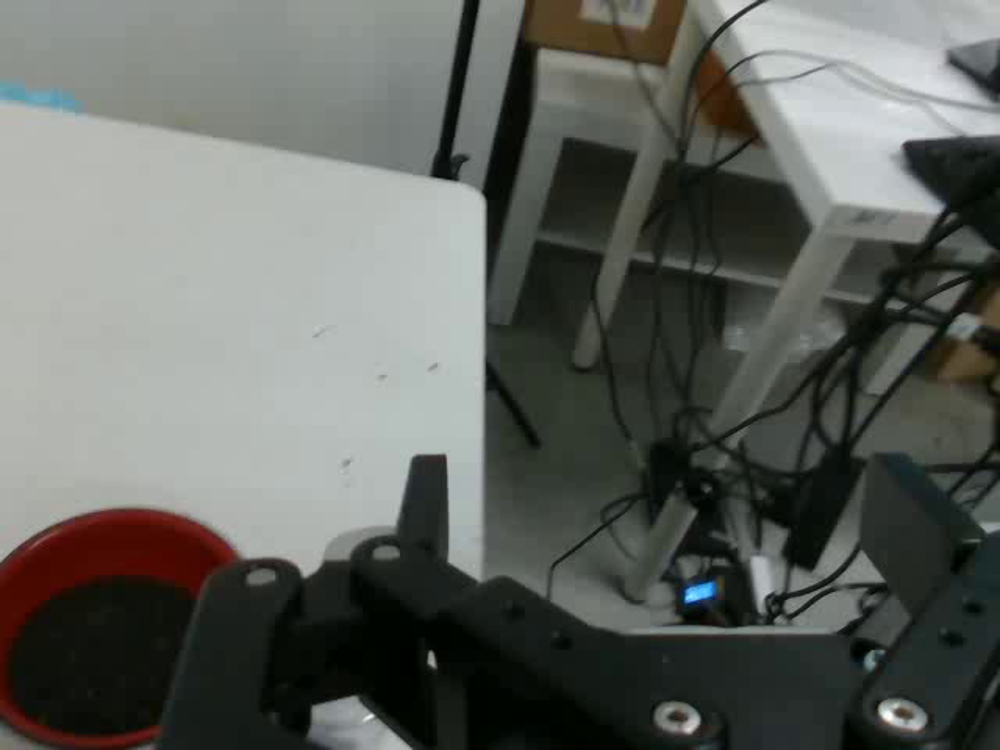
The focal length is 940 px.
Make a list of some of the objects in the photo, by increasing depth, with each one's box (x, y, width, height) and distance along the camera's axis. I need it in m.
red bowl: [0, 509, 238, 241]; 0.599 m
white desk: [0, 105, 484, 470]; 0.791 m
white desk: [575, 0, 425, 430]; 0.847 m
blue plastic object: [0, 81, 81, 31]; 1.053 m
black tripod: [431, 0, 110, 448]; 1.155 m
cardboard box: [697, 53, 62, 83]; 1.359 m
black power adapter: [648, 439, 43, 81]; 1.508 m
white shelf: [538, 142, 357, 161]; 1.663 m
clear plastic bag: [722, 284, 125, 80]; 1.781 m

